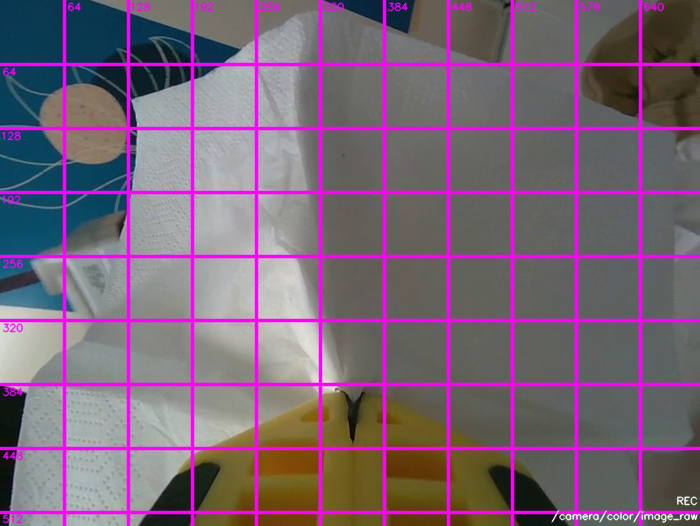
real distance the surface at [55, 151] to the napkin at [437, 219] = 611 mm.
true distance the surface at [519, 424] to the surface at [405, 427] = 55 mm.
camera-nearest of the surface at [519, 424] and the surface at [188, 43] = The surface at [519, 424].
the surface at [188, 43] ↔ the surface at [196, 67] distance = 32 mm.
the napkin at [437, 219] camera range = 125 mm.
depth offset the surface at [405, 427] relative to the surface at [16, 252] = -494 mm.
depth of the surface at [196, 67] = 595 mm.
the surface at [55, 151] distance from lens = 558 mm.
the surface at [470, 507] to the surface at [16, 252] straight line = 690 mm.
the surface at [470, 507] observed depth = 57 mm.
